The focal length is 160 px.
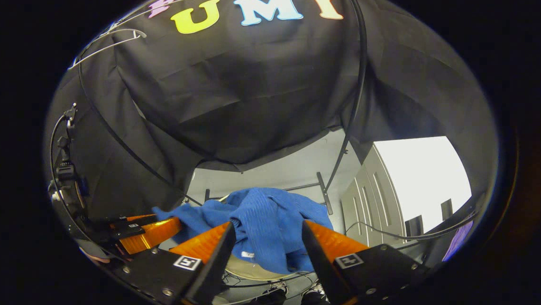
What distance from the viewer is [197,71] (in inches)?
25.25

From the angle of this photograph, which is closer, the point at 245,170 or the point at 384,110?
the point at 384,110

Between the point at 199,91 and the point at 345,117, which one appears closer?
the point at 199,91

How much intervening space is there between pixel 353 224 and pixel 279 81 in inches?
37.91

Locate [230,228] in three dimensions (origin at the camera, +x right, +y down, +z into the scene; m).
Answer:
(-0.038, 0.082, 0.124)

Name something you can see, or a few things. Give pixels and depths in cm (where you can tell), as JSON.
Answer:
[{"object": "black cloth wall", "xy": [248, 90], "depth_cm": 79.4}, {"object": "thin wire hanger", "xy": [105, 43]}]

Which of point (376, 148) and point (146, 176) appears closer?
point (376, 148)

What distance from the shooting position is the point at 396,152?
0.392 meters

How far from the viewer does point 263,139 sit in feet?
3.624

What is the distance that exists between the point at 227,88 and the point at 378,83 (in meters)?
0.934

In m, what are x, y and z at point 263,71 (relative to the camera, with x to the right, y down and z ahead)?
(-0.037, -0.500, 0.725)

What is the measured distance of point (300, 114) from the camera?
103.1cm

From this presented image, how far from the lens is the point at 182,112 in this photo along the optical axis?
77.8cm

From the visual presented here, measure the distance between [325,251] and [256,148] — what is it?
1.087 m

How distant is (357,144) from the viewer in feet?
3.516

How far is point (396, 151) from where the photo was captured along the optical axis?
39.6cm

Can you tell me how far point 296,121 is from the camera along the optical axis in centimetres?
107.1

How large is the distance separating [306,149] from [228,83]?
2.921ft
